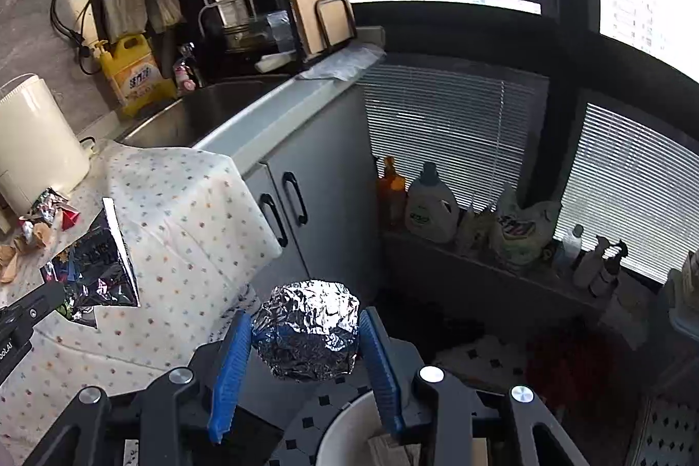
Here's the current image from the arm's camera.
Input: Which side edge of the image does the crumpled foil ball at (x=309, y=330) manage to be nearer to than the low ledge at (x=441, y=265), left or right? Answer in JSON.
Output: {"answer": "left"}
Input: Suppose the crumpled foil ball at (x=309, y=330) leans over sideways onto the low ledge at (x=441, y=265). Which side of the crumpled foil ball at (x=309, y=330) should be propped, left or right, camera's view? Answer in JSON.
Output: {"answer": "right"}
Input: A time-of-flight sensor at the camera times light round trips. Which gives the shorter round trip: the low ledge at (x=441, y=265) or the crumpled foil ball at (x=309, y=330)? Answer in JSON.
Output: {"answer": "the crumpled foil ball"}
